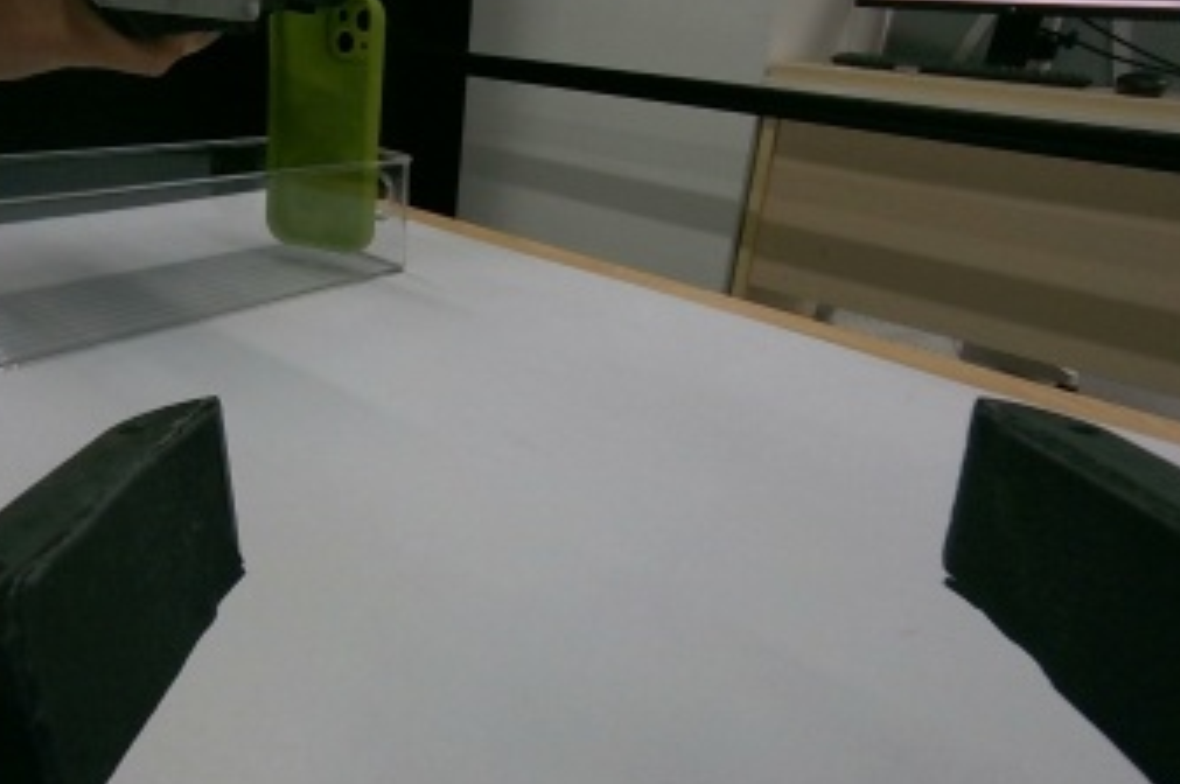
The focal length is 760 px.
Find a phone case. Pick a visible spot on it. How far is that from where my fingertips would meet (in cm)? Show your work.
Where the fingertips would meet: pixel (580, 421), depth ~ 11.2 cm
Phone case: pixel (327, 50), depth ~ 45.1 cm
Forward = object depth - fingertip depth = 45.1 - 11.2 = 33.9 cm
Right of the fingertips ~ -12.3 cm
Down from the fingertips ~ -20.1 cm
Total distance = sqrt(forward**2 + right**2 + down**2) = sqrt(33.9**2 + (-12.3)**2 + (-20.1)**2) = 41.3 cm
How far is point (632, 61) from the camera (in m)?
1.538
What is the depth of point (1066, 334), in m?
1.269
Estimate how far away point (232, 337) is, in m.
0.388
